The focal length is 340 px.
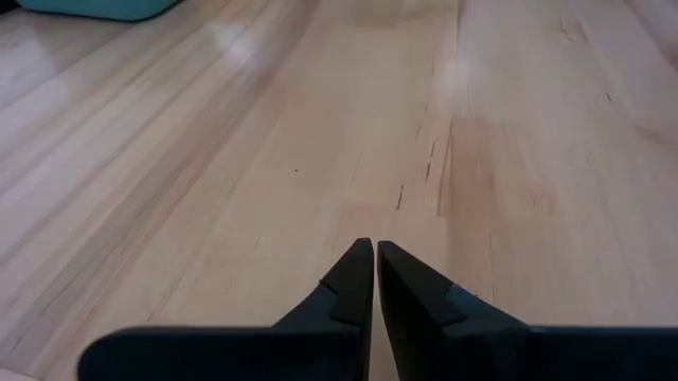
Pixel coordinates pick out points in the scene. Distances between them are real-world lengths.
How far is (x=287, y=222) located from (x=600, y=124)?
0.172 meters

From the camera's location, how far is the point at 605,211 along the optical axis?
14.2cm

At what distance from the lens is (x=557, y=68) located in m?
0.221

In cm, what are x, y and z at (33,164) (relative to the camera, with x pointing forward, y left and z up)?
(16.9, 15.3, 1.5)

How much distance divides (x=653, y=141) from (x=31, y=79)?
0.369 m

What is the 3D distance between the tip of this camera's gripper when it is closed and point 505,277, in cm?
5.2

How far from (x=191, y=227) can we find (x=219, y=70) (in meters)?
0.131

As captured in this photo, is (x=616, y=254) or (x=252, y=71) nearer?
(x=616, y=254)

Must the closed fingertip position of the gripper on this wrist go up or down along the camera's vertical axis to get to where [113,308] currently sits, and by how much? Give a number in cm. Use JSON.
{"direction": "down", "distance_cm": 2.1}

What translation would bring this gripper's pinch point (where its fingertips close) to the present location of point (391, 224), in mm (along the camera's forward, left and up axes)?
(30, -10, 7)

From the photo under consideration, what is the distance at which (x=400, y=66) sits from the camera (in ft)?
0.742

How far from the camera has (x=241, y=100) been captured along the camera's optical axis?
0.666ft

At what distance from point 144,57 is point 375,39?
167 millimetres

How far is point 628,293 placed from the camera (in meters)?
0.118

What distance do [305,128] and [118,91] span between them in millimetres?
128

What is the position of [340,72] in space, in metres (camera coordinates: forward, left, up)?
(0.223, 0.001, 0.079)

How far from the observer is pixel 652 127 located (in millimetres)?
179

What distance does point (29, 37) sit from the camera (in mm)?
268

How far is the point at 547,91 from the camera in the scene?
0.203 metres

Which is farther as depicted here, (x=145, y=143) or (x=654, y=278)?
(x=145, y=143)

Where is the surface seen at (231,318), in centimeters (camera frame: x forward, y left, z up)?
(11.5, 3.7, -4.2)

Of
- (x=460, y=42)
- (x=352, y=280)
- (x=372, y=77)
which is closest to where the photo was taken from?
(x=352, y=280)

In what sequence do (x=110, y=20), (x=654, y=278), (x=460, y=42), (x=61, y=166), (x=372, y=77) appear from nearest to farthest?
1. (x=654, y=278)
2. (x=61, y=166)
3. (x=372, y=77)
4. (x=460, y=42)
5. (x=110, y=20)

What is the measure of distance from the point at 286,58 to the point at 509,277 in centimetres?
19.4

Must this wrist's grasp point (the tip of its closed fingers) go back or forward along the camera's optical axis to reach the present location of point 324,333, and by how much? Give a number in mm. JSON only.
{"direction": "back", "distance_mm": 75}

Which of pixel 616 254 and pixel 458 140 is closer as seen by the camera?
pixel 616 254

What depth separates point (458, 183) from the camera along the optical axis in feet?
0.506
